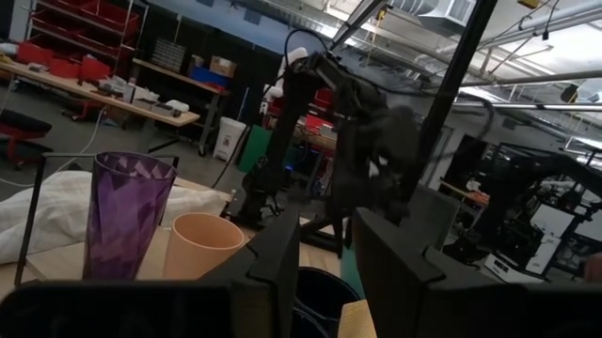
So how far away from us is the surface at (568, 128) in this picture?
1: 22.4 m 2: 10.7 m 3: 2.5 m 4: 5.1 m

4: 5.1 m

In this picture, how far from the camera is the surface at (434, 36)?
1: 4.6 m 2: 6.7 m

1: 4.6 m

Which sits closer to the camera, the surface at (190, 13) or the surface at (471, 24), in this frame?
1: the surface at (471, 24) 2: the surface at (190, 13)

1: the surface at (471, 24)

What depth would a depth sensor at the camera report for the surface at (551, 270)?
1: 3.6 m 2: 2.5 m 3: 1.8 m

1: 3.6 m

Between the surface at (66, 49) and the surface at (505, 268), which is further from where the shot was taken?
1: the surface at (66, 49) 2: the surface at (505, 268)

1: the surface at (66, 49)

